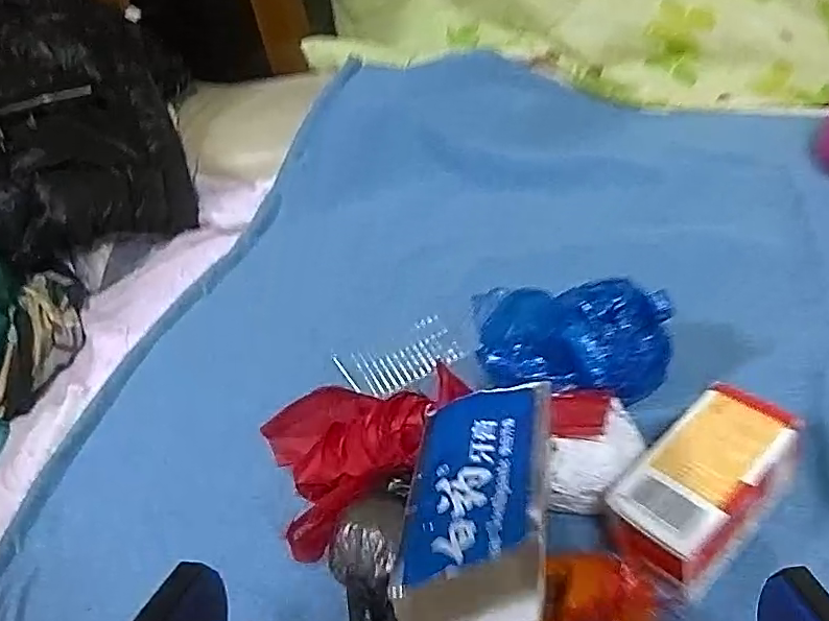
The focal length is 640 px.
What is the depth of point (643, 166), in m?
0.558
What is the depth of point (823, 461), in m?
0.292
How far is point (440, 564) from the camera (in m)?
0.195
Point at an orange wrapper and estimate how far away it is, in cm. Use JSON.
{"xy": [598, 598], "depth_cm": 22.2}
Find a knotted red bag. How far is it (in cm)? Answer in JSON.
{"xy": [353, 447], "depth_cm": 30.4}
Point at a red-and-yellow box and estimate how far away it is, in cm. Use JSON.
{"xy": [708, 478], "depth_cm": 24.6}
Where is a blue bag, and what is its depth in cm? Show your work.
Location: (572, 332)
Endpoints: (476, 345), (671, 341)
Size in pixels = sqrt((671 - 476)^2 + (345 - 341)^2) = 195 px
True size ≈ 10.5 cm
Depth = focal length * true size / size in pixels = 640 * 10.5 / 195 = 34.5 cm
